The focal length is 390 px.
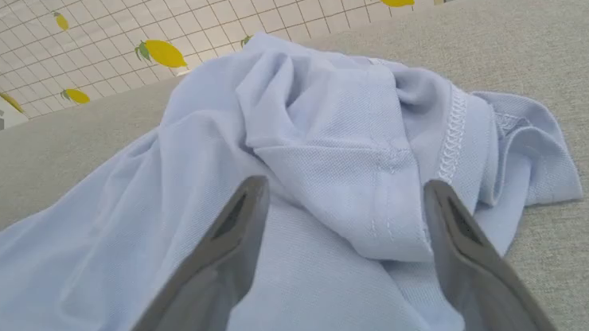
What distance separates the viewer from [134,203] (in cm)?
23.7

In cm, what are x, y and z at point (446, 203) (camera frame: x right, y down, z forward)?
(3.6, 0.9, 9.0)

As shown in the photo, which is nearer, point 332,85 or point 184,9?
point 332,85

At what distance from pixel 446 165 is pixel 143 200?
17.3 cm

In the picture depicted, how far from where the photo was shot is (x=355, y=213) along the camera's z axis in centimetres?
15.6

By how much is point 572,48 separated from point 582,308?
0.180 metres

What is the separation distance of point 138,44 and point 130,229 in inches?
36.62

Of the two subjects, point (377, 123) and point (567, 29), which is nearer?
point (377, 123)

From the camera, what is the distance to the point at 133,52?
1.055 meters

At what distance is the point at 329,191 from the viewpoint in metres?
0.162

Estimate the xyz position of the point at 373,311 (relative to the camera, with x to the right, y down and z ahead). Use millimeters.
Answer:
(31, 57, 153)

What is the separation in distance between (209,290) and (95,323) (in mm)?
164

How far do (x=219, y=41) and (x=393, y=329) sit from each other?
949 millimetres

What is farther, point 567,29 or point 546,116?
point 567,29

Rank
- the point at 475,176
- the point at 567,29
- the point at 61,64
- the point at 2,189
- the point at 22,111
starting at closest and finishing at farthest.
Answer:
the point at 475,176, the point at 567,29, the point at 2,189, the point at 61,64, the point at 22,111

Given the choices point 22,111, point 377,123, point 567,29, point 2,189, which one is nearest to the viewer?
point 377,123

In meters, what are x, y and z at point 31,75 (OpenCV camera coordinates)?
(-0.747, -0.259, 1.164)

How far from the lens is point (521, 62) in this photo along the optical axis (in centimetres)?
24.5

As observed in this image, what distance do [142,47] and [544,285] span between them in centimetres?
107.7

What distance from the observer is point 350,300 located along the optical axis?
0.158m

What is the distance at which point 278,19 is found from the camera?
923 mm

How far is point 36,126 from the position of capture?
517 millimetres

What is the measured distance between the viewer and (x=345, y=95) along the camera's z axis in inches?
7.32
